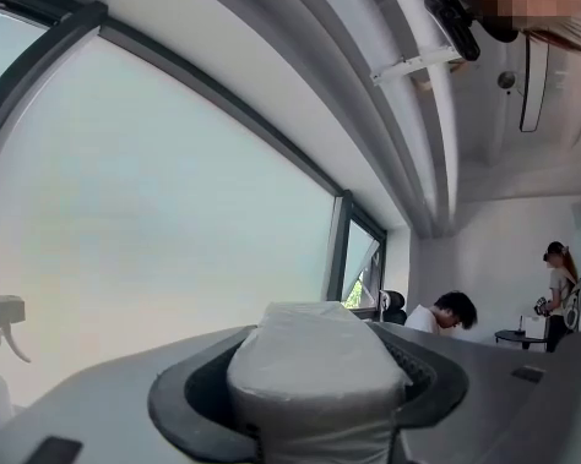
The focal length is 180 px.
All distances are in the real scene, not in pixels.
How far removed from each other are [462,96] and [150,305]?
3066mm

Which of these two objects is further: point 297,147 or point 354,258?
point 354,258

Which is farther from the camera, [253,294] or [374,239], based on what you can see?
[374,239]

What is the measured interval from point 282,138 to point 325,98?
11.81 inches

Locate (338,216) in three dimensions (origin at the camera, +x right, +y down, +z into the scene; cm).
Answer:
(32.7, -11.0, 122.4)

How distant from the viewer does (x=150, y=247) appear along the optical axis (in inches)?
20.86

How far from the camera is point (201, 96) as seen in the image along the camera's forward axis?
65.3 centimetres

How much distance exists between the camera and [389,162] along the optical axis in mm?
1173

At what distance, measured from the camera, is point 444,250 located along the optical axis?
1.988 meters

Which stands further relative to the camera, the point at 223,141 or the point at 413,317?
the point at 413,317

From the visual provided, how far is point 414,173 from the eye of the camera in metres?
1.207

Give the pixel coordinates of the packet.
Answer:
(319, 393)

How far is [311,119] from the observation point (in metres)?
0.749

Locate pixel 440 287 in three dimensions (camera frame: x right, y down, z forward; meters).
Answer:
(1.926, 0.723, 1.882)

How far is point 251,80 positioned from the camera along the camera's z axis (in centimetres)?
61.1

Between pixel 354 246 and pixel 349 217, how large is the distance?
52.5cm

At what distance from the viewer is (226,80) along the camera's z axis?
625 millimetres

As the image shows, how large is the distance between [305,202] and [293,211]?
0.121 metres
